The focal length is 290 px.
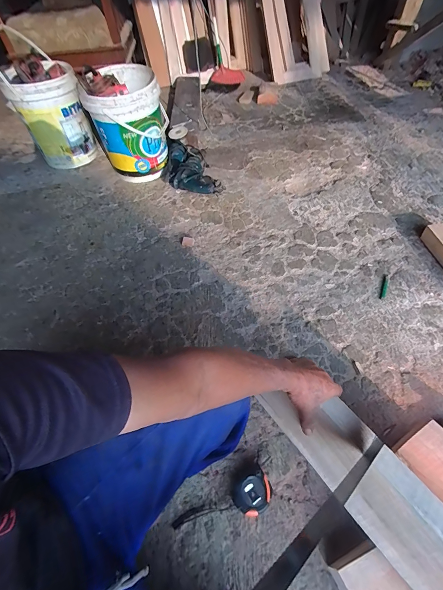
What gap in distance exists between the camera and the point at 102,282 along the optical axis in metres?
1.020

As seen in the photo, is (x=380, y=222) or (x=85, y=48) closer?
(x=380, y=222)

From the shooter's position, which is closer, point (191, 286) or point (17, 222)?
point (191, 286)

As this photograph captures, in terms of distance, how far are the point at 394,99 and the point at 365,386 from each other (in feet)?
6.067

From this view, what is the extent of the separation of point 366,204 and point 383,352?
683 millimetres

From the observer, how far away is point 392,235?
1098 mm

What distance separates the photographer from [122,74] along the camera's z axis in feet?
4.114

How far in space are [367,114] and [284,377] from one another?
71.45 inches

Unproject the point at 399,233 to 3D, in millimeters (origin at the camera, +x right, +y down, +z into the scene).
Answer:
(673, -231, 1100)

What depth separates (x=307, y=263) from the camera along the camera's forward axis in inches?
40.76

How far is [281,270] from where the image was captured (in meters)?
1.019

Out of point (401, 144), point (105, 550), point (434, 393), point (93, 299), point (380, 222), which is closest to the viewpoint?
point (105, 550)

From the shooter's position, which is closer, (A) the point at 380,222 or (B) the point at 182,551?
(B) the point at 182,551

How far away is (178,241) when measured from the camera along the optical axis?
1141mm

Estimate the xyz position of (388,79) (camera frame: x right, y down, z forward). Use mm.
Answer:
(1109, -1430, 1937)

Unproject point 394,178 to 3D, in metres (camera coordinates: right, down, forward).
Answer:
(0.774, -0.522, 1.306)

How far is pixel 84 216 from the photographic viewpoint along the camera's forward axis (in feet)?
4.033

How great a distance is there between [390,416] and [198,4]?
8.439 ft

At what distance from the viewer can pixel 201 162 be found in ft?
4.470

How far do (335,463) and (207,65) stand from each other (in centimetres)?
235.7

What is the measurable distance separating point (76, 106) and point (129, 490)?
150.8 centimetres

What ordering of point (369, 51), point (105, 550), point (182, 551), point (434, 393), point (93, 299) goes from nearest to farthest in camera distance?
point (105, 550) → point (182, 551) → point (434, 393) → point (93, 299) → point (369, 51)

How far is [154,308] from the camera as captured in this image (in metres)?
0.946
